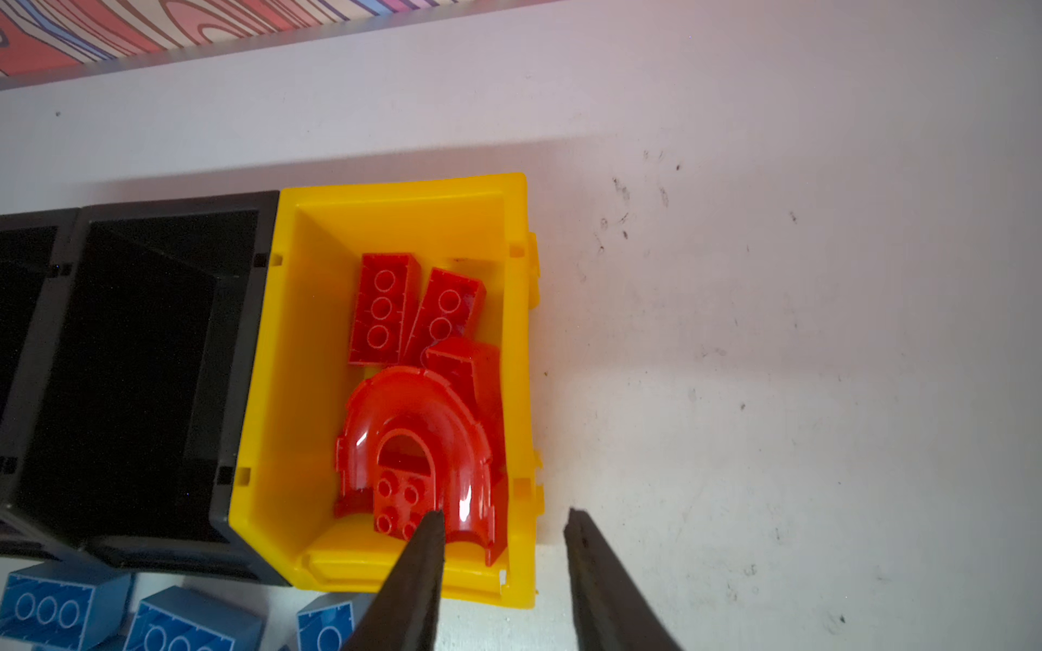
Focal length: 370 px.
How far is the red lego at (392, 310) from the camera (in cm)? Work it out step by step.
True span ≈ 3.6 cm
Edge pixels: (355, 305), (415, 314)
Span in the image = sqrt((415 - 355)^2 + (314 - 305)^2) = 61 px
Distance = focal length * true span / span in the image = 370 * 3.6 / 61 = 21.8 cm
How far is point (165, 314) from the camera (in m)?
0.228
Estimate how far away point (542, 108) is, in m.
0.262
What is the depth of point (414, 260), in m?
0.220
